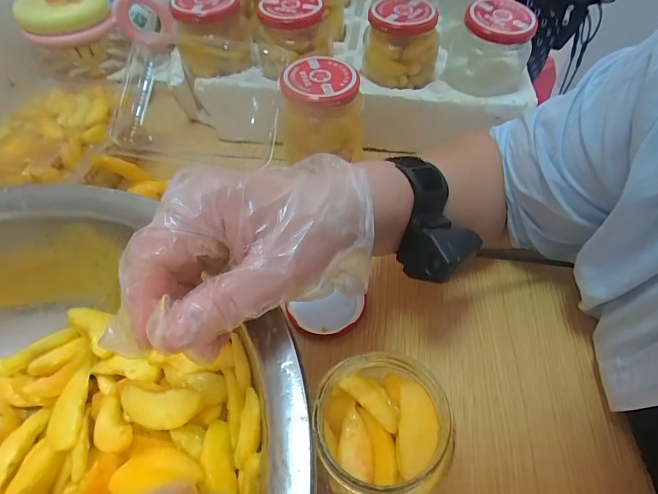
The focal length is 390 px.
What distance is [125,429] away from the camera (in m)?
0.235

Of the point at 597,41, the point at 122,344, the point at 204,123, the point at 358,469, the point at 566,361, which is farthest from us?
the point at 597,41

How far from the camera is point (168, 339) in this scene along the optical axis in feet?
0.540

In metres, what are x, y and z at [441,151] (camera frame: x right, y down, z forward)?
(0.137, -0.115, 0.467)

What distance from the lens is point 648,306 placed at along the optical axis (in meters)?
0.237

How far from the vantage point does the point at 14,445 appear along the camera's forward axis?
274mm

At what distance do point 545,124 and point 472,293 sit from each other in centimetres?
15.4

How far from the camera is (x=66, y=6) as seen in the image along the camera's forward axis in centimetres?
48.4

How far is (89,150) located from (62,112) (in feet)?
0.159

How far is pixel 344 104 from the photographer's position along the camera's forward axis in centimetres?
35.1

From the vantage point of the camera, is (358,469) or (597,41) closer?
(358,469)

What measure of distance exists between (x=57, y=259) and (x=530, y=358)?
1.277 ft

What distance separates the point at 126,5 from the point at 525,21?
446 millimetres

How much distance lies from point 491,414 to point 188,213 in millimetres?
264

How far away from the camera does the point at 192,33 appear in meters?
0.433

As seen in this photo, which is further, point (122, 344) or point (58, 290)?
point (58, 290)

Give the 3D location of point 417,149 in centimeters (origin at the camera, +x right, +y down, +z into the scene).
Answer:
(10.9, -11.8, 47.0)

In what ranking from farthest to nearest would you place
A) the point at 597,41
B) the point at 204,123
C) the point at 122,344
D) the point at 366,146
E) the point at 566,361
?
the point at 597,41 → the point at 204,123 → the point at 366,146 → the point at 566,361 → the point at 122,344

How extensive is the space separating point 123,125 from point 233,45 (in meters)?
0.147

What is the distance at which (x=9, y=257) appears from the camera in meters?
0.304

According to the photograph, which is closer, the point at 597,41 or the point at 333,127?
the point at 333,127

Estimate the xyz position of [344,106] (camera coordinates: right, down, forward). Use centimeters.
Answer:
(1.5, -12.4, 35.3)

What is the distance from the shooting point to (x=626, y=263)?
249mm
